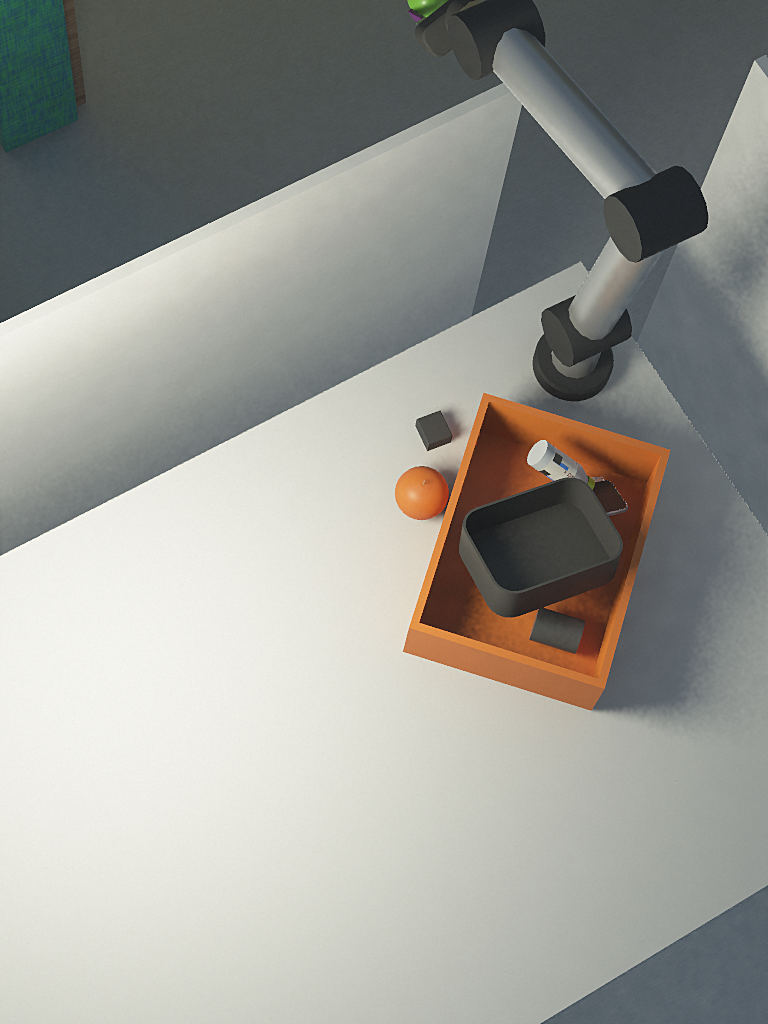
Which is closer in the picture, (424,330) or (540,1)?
(424,330)

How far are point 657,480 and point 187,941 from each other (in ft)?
3.222

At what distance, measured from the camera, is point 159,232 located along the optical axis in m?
4.403

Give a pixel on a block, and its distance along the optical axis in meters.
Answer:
(433, 430), 3.258 meters

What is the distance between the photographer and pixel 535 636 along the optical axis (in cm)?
313.4

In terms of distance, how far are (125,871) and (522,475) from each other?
2.858 ft

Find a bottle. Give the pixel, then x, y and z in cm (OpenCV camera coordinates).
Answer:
(556, 463), at (26.2, -7.4, 314.8)

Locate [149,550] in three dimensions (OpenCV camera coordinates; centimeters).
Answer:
(-36.1, 5.9, 318.5)

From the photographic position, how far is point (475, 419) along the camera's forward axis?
3.170 metres

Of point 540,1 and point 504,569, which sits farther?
point 540,1

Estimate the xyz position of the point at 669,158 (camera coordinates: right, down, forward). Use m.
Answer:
(0.628, -0.778, 4.553)

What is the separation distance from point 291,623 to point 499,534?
345mm

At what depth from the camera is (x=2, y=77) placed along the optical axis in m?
4.191

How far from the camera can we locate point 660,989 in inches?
153.57

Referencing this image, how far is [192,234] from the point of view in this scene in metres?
3.166

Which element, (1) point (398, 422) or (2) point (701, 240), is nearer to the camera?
(1) point (398, 422)

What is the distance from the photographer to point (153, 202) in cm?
442.7

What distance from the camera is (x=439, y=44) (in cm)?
306.2

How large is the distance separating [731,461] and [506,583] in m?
0.940
